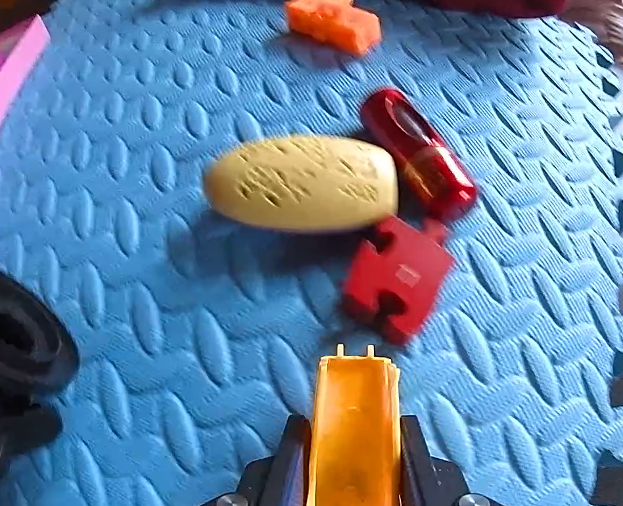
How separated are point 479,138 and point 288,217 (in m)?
0.119

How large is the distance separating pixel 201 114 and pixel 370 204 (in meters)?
0.116

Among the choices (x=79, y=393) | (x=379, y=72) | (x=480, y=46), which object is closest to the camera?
(x=79, y=393)

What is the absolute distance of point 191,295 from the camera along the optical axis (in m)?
0.158

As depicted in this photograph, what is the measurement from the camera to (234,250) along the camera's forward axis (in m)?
0.167

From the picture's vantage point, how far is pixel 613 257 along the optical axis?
16.4 cm

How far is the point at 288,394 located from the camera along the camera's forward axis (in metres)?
0.139

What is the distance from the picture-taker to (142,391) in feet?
0.460

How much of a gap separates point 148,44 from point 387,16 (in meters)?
0.172

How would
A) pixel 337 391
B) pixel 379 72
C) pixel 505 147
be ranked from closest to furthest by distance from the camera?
1. pixel 337 391
2. pixel 505 147
3. pixel 379 72

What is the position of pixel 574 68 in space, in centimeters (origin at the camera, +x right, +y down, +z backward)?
(19.5, -15.4, -24.1)

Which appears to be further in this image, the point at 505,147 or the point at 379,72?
the point at 379,72

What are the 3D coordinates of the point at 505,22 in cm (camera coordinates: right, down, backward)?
(15.0, -19.9, -26.6)

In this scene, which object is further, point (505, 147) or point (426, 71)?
point (426, 71)

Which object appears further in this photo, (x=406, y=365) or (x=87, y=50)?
(x=87, y=50)

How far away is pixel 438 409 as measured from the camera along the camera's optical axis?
13.4cm

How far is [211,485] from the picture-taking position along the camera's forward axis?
0.124 m

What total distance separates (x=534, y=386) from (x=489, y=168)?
4.25 inches

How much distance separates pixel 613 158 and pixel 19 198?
359mm

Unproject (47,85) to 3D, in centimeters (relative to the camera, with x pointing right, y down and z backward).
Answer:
(-20.4, -13.7, -24.4)

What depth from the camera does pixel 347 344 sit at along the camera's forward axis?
0.482 ft

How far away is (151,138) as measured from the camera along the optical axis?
20.2 cm

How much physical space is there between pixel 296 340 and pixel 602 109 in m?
0.262
